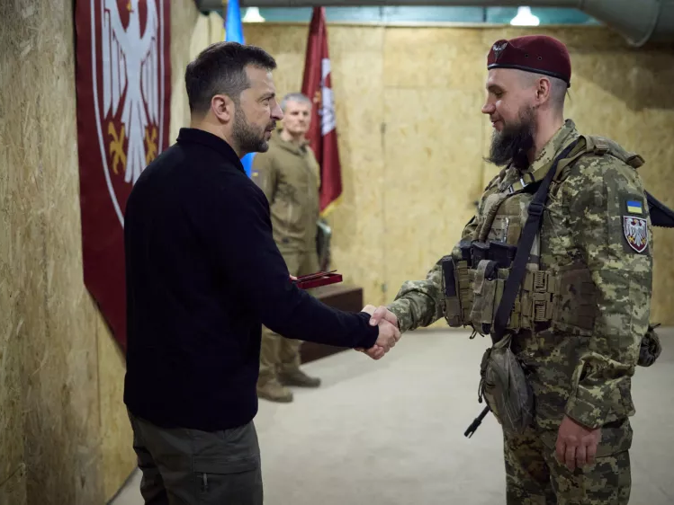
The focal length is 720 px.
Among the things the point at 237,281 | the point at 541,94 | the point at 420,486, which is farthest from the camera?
the point at 420,486

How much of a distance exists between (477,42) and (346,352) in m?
2.84

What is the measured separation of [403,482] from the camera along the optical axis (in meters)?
3.25

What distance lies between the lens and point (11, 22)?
2.19 m

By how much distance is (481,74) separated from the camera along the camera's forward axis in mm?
6086

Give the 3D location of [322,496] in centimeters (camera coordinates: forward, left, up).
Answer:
(313, 6, -106)

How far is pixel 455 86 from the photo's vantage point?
6.10 meters

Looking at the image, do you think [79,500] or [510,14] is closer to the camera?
[79,500]

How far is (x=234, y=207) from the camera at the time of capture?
1.59 meters

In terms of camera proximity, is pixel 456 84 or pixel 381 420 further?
pixel 456 84

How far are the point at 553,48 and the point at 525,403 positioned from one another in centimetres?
95

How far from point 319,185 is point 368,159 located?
0.59 metres

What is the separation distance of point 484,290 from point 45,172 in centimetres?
150

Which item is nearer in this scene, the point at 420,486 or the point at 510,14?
the point at 420,486

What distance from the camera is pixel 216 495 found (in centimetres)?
167

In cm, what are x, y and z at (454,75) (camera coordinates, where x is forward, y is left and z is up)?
(609, -101, 151)

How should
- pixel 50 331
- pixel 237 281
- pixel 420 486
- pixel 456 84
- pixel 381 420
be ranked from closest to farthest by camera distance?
pixel 237 281 < pixel 50 331 < pixel 420 486 < pixel 381 420 < pixel 456 84

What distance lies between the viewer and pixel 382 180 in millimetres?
6219

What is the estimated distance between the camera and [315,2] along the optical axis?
5.14 meters

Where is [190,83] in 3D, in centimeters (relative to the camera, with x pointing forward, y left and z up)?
(177, 36, 41)

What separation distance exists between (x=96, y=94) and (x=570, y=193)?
1.84 m

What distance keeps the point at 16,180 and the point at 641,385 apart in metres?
3.98

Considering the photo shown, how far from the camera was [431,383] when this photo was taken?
15.5 feet
